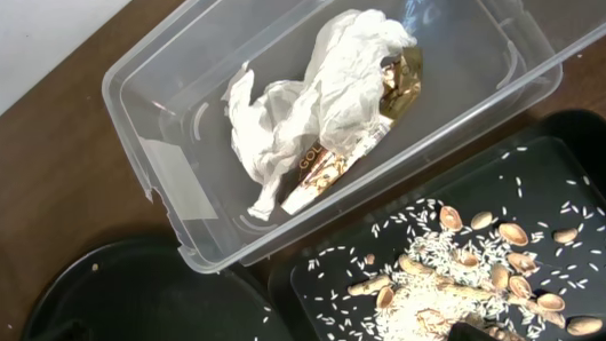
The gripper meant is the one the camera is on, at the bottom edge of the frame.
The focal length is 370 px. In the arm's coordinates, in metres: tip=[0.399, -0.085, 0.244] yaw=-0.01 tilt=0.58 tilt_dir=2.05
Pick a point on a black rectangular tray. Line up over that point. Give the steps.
Black rectangular tray: pixel (571, 149)
Going straight down, the gripper lands at: (350, 264)
Error right in the image ~ 0.169 m
Error up in the image ~ 0.093 m
Image right, in the arm's axes = (cos(yaw), sin(yaw)) = (cos(-0.01), sin(-0.01)) = (1.000, -0.010)
Image up, in the arm's axes = (-sin(yaw), cos(yaw)) = (0.010, 1.000)
Move = error right * image right + error up * image up = 0.169 * (1.000, -0.010) + 0.093 * (0.010, 1.000) = (0.170, 0.091) m
Target = tip + move = (0.399, -0.085) + (0.170, 0.091) = (0.569, 0.006) m
Distance to move = sqrt(0.170**2 + 0.091**2) = 0.193 m
Lined up already (within 0.02 m)? 0.193 >= 0.02, so no
